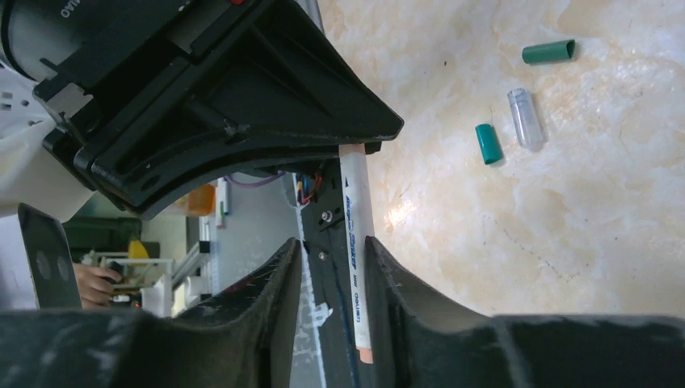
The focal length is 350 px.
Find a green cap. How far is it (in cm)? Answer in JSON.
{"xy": [489, 143], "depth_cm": 26.6}
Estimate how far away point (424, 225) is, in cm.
31.9
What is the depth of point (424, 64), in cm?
33.6
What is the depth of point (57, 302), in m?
0.12
